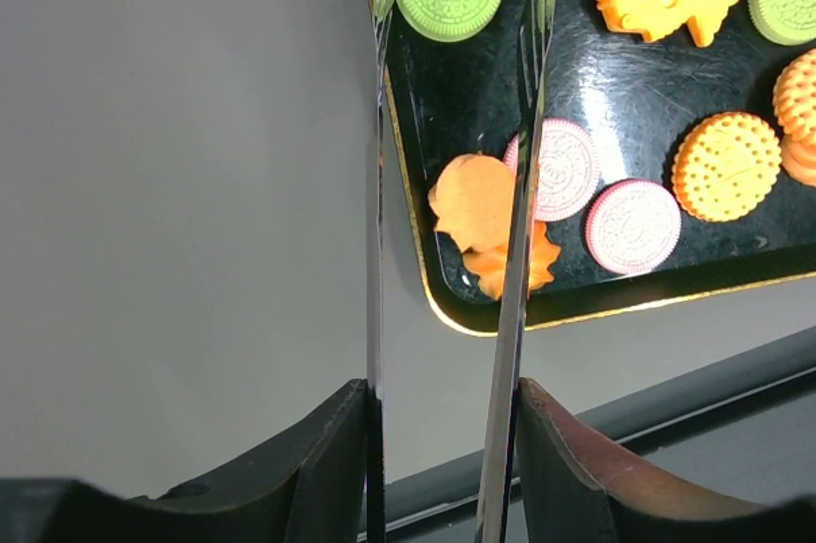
Should the orange cookie at pixel <726, 162> go left or right, in this view, to end up in line with the gripper?

left

Given the black tray at pixel <637, 93> and the pink cookie at pixel <568, 151>, which one is closer to the end-effector's fingertips?

pink cookie

Does a forward move of 9 inches take the gripper's fingertips past the orange cookie at pixel <726, 162>? (Y/N)

Y.

